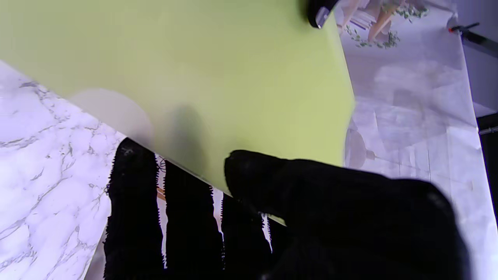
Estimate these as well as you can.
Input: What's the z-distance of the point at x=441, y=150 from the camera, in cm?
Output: roughly 68.6 centimeters
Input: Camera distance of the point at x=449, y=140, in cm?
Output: roughly 70.4 centimeters
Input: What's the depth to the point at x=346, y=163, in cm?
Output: roughly 63.3 centimeters
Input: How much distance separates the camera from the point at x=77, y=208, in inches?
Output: roughly 12.2 inches
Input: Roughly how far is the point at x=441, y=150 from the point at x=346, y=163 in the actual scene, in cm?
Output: roughly 34.5 centimeters
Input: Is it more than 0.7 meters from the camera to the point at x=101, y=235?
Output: no
